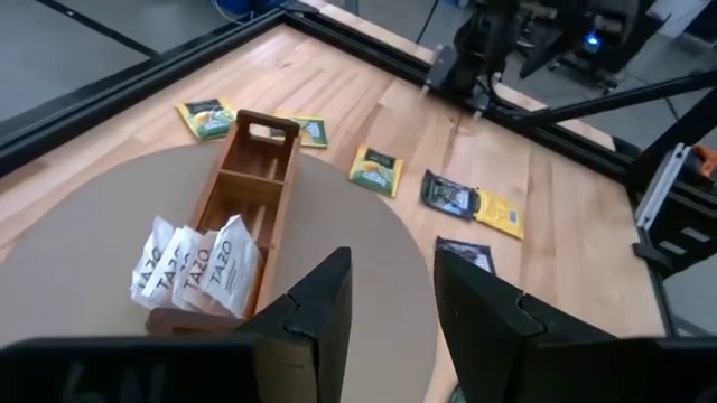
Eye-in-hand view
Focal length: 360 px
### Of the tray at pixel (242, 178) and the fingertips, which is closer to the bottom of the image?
The fingertips are closer to the bottom edge than the tray at pixel (242, 178).

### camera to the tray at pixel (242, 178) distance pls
Approximately 35.8 centimeters.

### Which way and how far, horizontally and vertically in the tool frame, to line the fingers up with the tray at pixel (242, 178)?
Go 12.8 centimeters left and 4.2 centimeters down.

